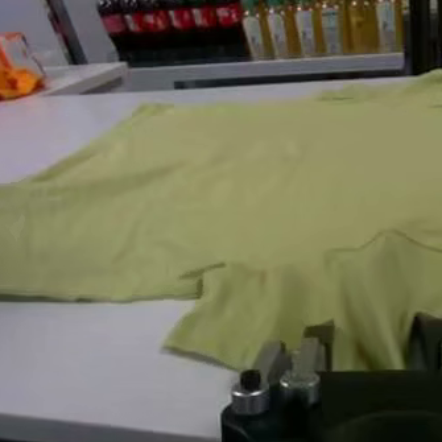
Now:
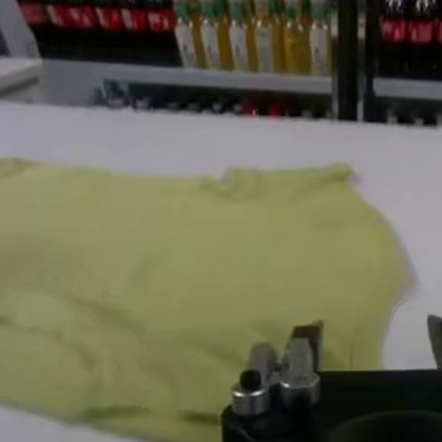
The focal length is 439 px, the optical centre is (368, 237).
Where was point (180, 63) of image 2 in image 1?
[248, 56]
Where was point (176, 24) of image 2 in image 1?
[243, 16]
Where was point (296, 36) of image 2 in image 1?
[362, 13]
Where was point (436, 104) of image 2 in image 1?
out of view
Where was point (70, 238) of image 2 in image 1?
[178, 190]
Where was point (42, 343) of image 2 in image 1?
[169, 281]
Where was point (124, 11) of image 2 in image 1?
[194, 10]
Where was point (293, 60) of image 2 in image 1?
[360, 38]
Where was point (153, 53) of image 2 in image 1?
[223, 49]
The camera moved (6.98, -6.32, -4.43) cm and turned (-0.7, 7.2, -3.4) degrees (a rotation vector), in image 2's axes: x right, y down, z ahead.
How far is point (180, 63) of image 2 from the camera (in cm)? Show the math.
Same point in image 1: (248, 56)
Lens distortion: small
Corrected for the turn = (248, 56) rotated by (0.7, -7.2, 3.4) degrees = (197, 33)
Disparity in y = 33 − 63 = -30 px
Pixels from centre = 33 − 237 = -204 px
Depth = (focal length × move down − pixels from centre × move ahead) / disparity = (439 × (-6.32) − (-204) × (-4.43)) / (-30) = (-2774.48 − 903.72) / (-30) = -3678.2 / (-30) = 122.6 cm
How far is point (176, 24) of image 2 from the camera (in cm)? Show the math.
Same point in image 1: (243, 16)
Lens distortion: small
Corrected for the turn = (243, 16) rotated by (0.7, -7.2, 3.4) degrees = (194, -10)
Disparity in y = -10 − 24 = -34 px
Pixels from centre = -10 − 237 = -247 px
Depth = (focal length × move down − pixels from centre × move ahead) / disparity = (439 × (-6.32) − (-247) × (-4.43)) / (-34) = (-2774.48 − 1094.21) / (-34) = -3868.69 / (-34) = 113.8 cm
